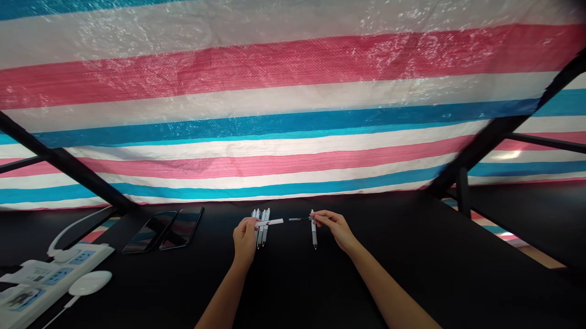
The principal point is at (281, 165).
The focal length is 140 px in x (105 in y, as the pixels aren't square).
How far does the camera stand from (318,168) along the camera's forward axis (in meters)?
0.387

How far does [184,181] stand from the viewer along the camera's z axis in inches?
15.85

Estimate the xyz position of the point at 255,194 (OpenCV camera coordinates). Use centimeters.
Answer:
(-8.6, 12.7, 47.9)

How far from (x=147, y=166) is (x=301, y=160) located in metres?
0.395

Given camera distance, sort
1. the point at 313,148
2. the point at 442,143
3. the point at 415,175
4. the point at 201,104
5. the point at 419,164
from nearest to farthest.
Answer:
1. the point at 201,104
2. the point at 313,148
3. the point at 442,143
4. the point at 419,164
5. the point at 415,175

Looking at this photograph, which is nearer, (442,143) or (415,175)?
(442,143)

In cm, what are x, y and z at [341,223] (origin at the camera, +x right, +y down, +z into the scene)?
(13.9, 18.1, 33.6)

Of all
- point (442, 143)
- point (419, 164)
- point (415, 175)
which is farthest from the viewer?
point (415, 175)

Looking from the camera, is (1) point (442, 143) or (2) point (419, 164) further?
(2) point (419, 164)

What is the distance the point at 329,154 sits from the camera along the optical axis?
0.357 m

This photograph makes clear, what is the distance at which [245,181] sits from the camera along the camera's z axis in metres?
0.405

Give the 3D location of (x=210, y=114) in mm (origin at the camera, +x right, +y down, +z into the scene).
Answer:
(-138, -130, 279)

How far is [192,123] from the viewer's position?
0.296 m

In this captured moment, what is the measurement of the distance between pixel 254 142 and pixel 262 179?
0.137 m

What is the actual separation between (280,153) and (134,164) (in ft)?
1.224

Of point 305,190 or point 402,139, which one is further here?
point 305,190

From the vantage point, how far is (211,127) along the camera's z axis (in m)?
0.296

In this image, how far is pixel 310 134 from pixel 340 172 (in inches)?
7.08

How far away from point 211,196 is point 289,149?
1.122ft

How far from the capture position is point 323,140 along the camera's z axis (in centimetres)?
33.0

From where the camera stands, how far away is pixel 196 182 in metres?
0.402

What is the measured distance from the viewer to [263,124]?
292 mm

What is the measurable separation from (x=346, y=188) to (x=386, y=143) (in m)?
0.211
